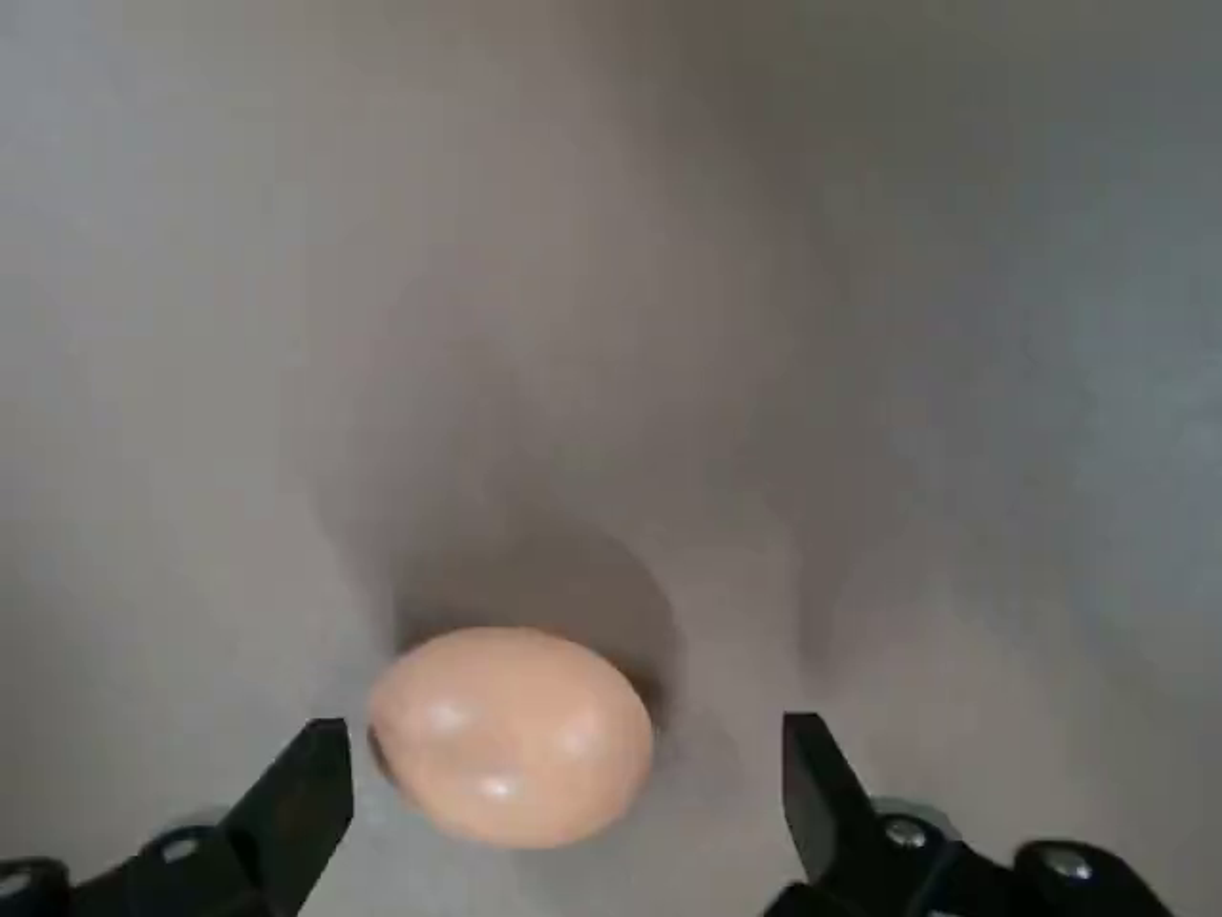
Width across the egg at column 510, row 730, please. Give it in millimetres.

Approx. 57 mm

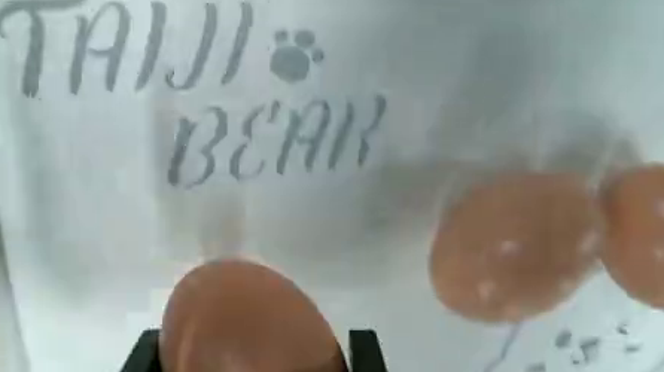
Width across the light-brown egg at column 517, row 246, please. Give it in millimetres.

Approx. 51 mm

